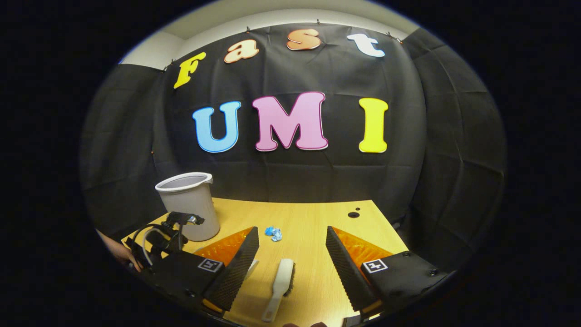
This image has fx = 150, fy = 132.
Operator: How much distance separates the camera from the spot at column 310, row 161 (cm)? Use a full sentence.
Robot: Along the camera's viewing axis, the spot at column 310, row 161 is 67.4 centimeters out.
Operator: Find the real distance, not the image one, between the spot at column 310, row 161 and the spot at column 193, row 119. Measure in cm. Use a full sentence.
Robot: A straight line from the spot at column 310, row 161 to the spot at column 193, row 119 would be 73.1 centimeters long.
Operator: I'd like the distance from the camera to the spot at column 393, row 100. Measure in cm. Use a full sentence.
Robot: Relative to the camera, the spot at column 393, row 100 sits at a depth of 53.5 centimeters.
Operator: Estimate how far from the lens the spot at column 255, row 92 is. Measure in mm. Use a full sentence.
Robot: The spot at column 255, row 92 has a depth from the camera of 608 millimeters.
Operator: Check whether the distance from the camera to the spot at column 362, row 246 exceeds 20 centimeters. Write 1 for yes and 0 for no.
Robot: 0
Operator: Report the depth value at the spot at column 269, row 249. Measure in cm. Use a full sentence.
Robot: In camera coordinates, the spot at column 269, row 249 has a depth of 38.9 centimeters.
